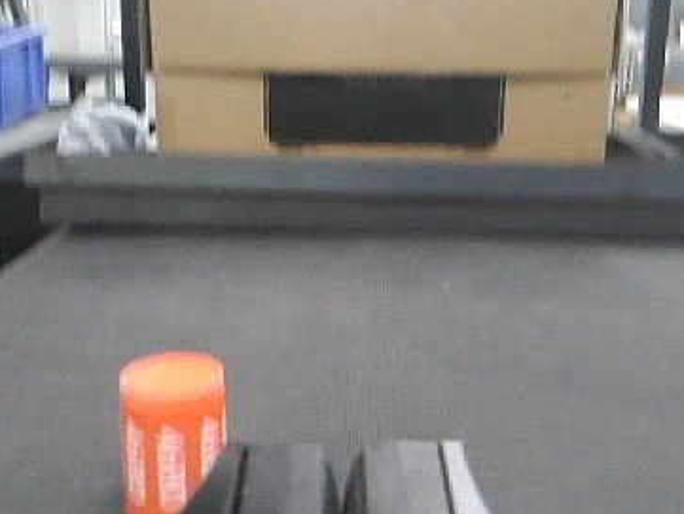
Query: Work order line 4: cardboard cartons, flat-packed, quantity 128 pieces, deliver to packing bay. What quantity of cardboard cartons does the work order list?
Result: 128 pieces
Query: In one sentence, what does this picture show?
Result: It shows a gripper's view across a dark grey surface, with an orange cylinder nearby and a cardboard box at the back.
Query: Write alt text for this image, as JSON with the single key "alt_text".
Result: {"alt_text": "Orange cylinder beside gripper fingertips on a dark grey surface, with a cardboard box behind"}
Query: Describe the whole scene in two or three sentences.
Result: An orange cylinder with pale markings stands on a dark grey surface, close to the tips of a gripper. Behind the surface is a large brown cardboard box with a dark rectangle on its front. Part of something blue and a crumpled pale item can be seen on the left in the background.
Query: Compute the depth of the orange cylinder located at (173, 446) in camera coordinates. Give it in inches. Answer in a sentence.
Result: The orange cylinder located at (173, 446) appears at a camera distance of 15.4 inches.
